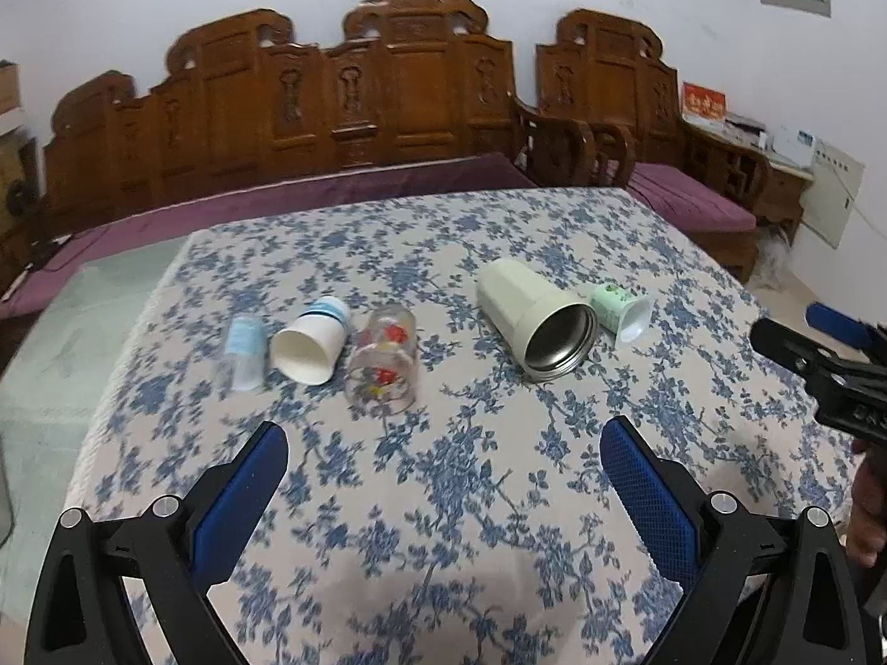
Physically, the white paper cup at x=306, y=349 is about 9.8 centimeters in length.
